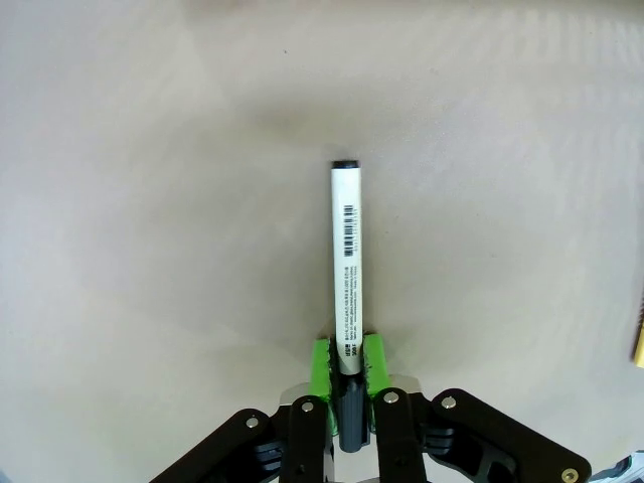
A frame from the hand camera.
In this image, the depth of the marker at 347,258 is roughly 136 mm.
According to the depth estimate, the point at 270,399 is 168 mm from the camera.
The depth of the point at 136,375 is 167 mm.
